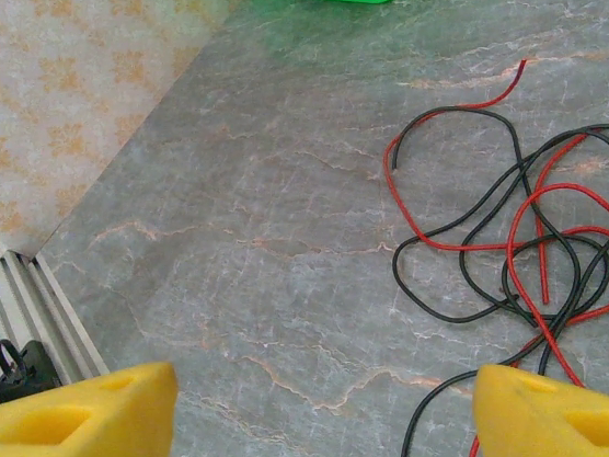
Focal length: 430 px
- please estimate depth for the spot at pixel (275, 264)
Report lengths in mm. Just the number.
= 378
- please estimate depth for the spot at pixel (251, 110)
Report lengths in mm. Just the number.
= 499
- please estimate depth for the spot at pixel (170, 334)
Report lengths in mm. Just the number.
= 405
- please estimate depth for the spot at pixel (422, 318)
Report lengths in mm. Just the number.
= 291
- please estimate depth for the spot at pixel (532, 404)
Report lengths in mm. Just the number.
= 70
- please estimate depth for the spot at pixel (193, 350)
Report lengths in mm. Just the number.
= 382
